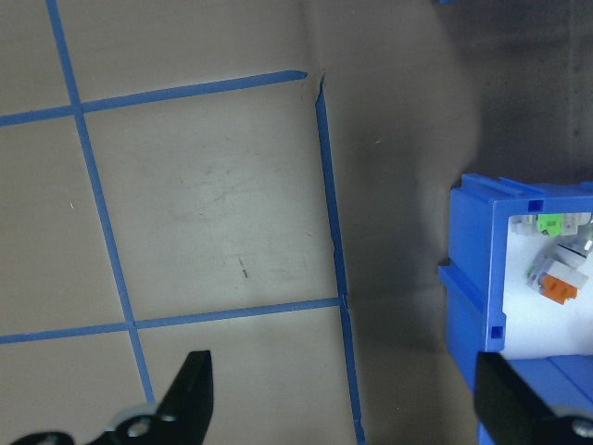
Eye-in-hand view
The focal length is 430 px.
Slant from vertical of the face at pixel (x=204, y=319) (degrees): 90
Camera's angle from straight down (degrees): 14
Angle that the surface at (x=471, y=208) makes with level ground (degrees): 88
